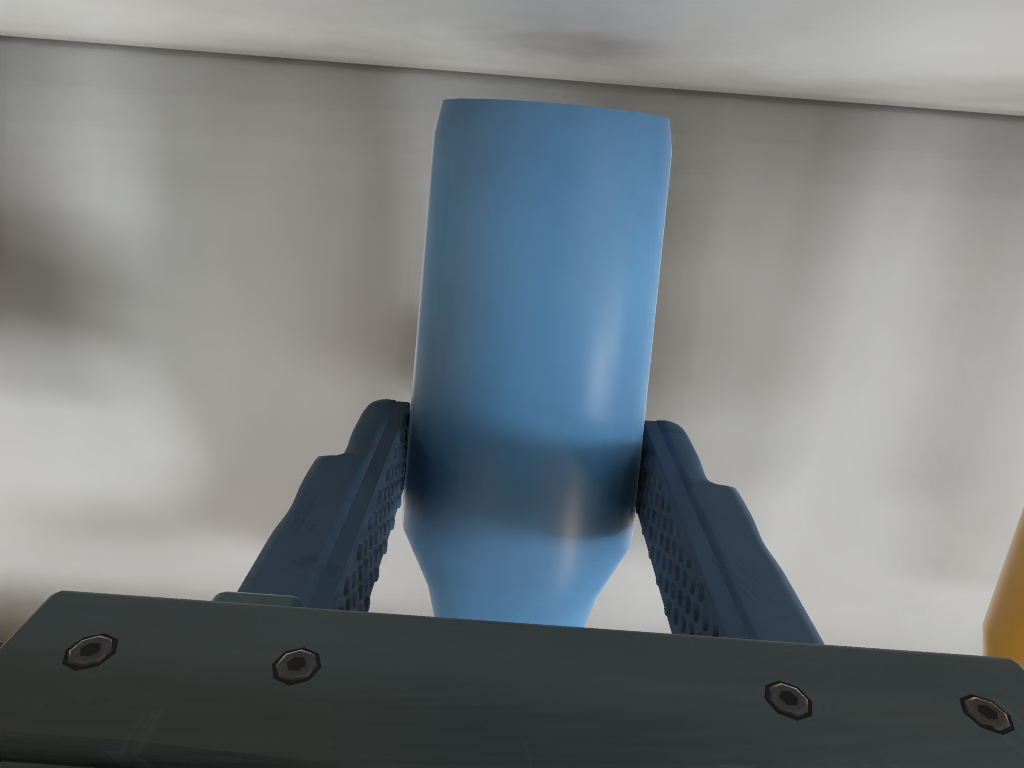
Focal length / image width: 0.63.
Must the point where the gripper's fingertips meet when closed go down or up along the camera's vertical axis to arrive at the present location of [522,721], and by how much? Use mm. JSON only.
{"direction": "down", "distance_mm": 17}

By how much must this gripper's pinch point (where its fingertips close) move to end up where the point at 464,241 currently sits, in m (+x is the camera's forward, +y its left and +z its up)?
(-0.036, 0.012, 0.043)

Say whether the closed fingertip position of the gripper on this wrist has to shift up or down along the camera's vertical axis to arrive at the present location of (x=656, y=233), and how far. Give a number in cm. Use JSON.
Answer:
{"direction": "up", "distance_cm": 4.6}

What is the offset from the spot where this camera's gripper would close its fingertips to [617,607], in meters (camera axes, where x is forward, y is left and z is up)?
(0.060, -0.033, -0.061)

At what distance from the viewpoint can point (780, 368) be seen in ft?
0.643

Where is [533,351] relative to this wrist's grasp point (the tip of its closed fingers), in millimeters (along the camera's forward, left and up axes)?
(-34, -1, 22)

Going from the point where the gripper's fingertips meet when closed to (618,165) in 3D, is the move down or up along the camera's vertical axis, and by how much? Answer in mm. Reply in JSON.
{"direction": "up", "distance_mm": 56}

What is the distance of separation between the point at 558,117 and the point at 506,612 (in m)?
0.106

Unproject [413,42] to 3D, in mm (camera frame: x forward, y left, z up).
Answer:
(140, 21, 73)

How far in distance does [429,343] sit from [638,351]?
0.044m

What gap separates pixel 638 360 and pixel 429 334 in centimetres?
4.4

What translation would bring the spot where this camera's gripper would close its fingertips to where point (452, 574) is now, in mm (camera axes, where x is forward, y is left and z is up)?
(-15, 16, -28)

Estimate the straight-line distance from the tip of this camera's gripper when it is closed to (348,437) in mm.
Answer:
70

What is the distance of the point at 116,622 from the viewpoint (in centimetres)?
7.0

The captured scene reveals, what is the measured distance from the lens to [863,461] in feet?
0.669

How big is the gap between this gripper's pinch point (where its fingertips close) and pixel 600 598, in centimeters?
8.7

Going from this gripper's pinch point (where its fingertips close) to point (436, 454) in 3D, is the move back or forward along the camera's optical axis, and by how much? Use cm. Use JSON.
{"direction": "back", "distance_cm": 2.2}

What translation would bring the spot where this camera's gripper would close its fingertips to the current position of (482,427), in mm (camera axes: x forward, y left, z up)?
(-28, 9, 6)

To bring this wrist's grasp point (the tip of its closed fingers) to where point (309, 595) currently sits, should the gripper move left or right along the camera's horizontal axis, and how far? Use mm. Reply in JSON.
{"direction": "left", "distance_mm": 32}

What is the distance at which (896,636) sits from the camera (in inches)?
8.78
